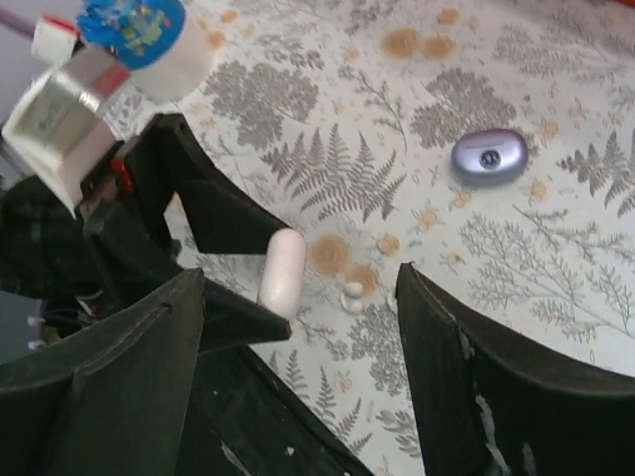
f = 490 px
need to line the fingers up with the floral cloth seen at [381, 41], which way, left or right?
Right.
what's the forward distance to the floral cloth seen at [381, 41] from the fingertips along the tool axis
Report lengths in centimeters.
~40.1 cm.
